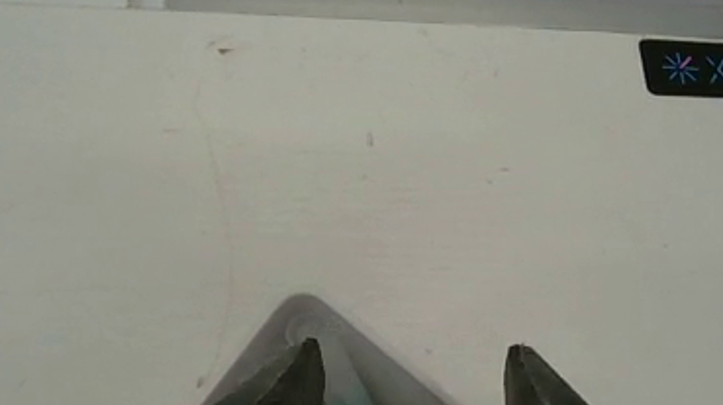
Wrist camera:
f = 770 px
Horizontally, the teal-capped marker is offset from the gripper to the left.
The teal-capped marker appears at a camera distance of 0.204 m.
